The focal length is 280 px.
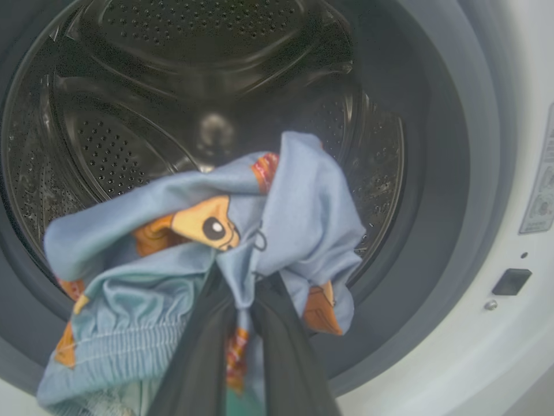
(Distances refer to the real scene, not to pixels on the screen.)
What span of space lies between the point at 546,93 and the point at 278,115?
1.071 feet

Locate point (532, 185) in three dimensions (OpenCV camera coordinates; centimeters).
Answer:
(13.7, -1.2, 16.1)

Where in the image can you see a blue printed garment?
(153, 242)

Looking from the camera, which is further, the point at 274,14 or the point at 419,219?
the point at 274,14

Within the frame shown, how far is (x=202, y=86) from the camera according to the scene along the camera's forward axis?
0.379 meters

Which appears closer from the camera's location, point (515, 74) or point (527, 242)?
point (515, 74)

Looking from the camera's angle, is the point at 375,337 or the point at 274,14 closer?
the point at 375,337

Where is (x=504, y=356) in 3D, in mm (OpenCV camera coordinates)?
(171, 111, 225)

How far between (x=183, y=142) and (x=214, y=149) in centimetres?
4.8

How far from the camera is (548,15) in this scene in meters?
0.114

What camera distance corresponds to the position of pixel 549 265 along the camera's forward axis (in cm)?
19.5

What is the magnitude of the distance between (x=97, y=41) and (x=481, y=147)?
39.0 centimetres

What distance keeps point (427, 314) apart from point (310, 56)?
0.339 meters

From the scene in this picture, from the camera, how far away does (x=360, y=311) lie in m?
0.237

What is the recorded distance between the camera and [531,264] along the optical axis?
0.642ft

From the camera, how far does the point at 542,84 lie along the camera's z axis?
130 millimetres

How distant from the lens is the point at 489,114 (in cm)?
13.0

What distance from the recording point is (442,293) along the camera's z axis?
18.9 centimetres
